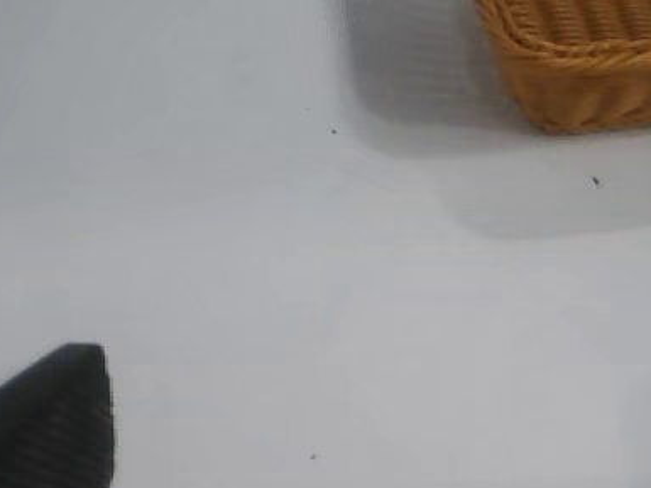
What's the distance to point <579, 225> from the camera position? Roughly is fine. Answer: 15 inches from the camera.
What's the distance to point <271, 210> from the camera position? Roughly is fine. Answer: 16 inches from the camera.
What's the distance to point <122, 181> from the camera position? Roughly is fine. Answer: 17 inches from the camera.
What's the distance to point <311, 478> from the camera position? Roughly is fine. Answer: 13 inches from the camera.
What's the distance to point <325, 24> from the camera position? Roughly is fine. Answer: 19 inches from the camera.
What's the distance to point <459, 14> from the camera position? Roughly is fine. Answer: 19 inches from the camera.
